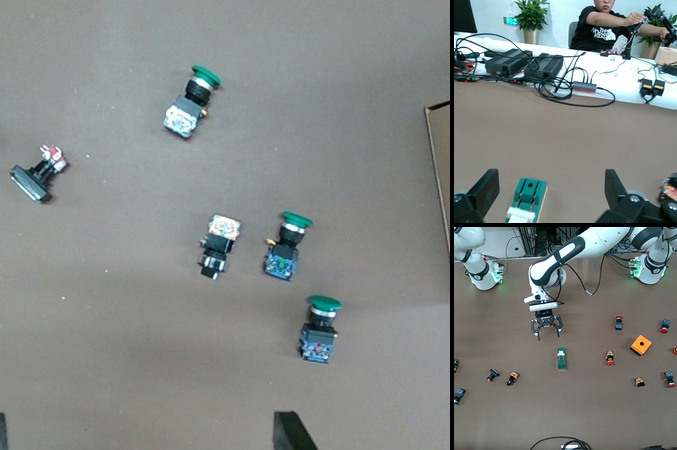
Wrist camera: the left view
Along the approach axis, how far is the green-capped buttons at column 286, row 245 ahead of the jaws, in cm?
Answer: 39.8 cm
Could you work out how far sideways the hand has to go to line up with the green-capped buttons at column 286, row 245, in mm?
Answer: 157 mm to the right
